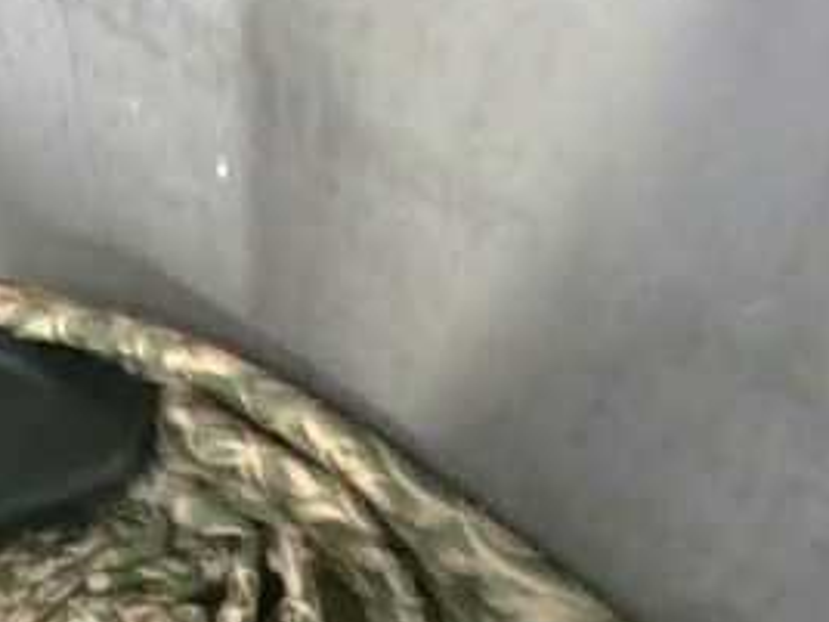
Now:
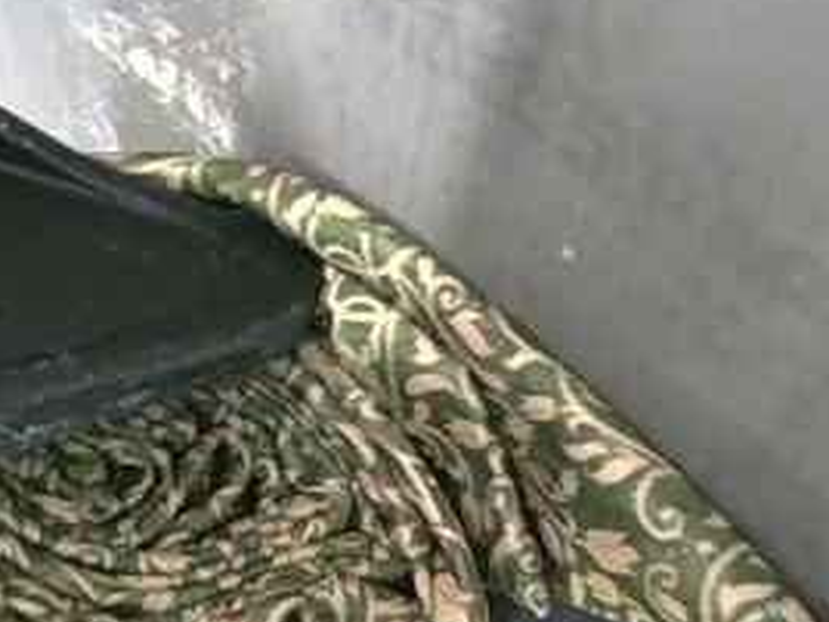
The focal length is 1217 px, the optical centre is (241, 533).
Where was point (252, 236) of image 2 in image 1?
moved
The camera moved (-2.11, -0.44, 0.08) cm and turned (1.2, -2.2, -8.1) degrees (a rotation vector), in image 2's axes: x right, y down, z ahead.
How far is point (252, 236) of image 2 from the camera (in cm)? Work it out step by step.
Match in image 1: it moved, so can't triangulate
Depth by eye ≈ 12.8 cm
